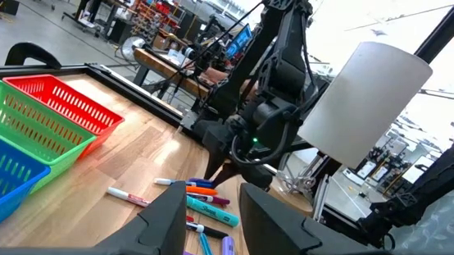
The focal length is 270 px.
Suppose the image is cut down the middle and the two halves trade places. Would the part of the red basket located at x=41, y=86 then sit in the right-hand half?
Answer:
yes
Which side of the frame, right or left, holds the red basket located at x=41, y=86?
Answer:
left
